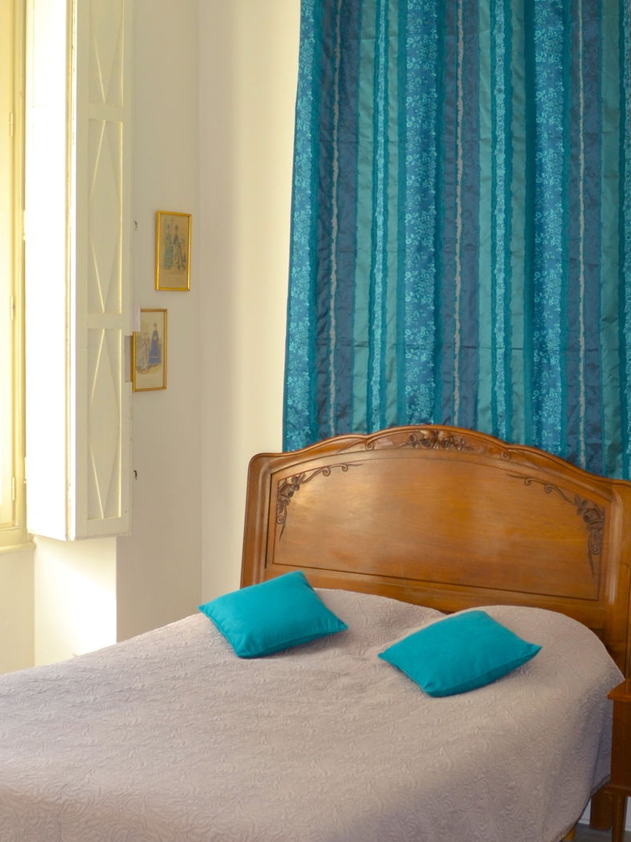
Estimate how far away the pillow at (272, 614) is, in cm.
496.5
